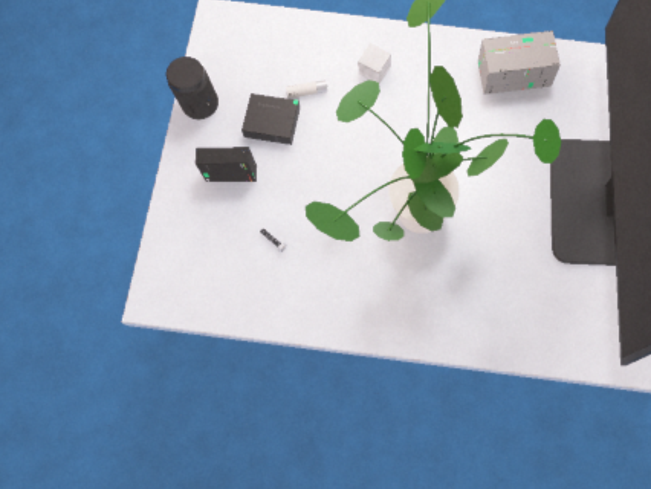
Seen from the camera, the jar at [191, 87] lies at a depth of 4 ft.
Seen from the camera, the box at [226, 164] lies at a depth of 4 ft.
Relative to the camera, the surface at [619, 106] sits at a depth of 4 ft.
The vector from the surface at [531, 80] to the jar at [191, 87] has a length of 2 ft.
The range from the camera to the surface at [92, 133] is 7 ft.
Relative to the surface at [531, 80], the surface at [2, 459] is further back by 2 ft.
